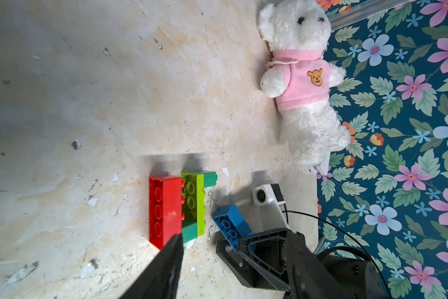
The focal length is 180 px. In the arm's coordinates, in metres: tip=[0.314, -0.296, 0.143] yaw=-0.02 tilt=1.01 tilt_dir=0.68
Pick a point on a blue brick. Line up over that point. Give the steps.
Blue brick: pixel (227, 217)
Going straight down, the gripper lands at: (138, 206)
Offset right in the picture ≈ 0.108 m
Offset up in the picture ≈ -0.031 m
Picture right, in the arm's axes = (cos(yaw), sin(yaw)) = (cos(-0.02), sin(-0.02)) = (1.000, -0.020)
Picture up, in the arm's axes = (-sin(yaw), cos(yaw)) = (0.020, 1.000)
Move = offset right × picture right + offset up × picture up = 0.108 × (1.000, -0.020) + (-0.031) × (0.020, 1.000) = (0.107, -0.033) m
New position = tip + move = (0.314, -0.296) + (0.107, -0.033) = (0.421, -0.329) m
Length of the move = √(0.107² + (-0.033)²) = 0.112 m
Lined up before moving (within 0.02 m)? 0.112 ≥ 0.02, so no
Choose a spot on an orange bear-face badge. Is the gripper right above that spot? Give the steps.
Orange bear-face badge: pixel (315, 74)
Going straight down, the gripper lands at: (138, 206)
Offset right in the picture ≈ 0.275 m
Offset up in the picture ≈ 0.199 m
Picture right, in the arm's axes = (cos(yaw), sin(yaw)) = (cos(-0.02), sin(-0.02)) = (1.000, -0.020)
Picture up, in the arm's axes = (-sin(yaw), cos(yaw)) = (0.020, 1.000)
Move = offset right × picture right + offset up × picture up = 0.275 × (1.000, -0.020) + 0.199 × (0.020, 1.000) = (0.279, 0.194) m
New position = tip + move = (0.314, -0.296) + (0.279, 0.194) = (0.593, -0.102) m
Length of the move = √(0.279² + 0.194²) = 0.340 m
Lined up (within 0.02 m)? 0.340 ≥ 0.02, so no
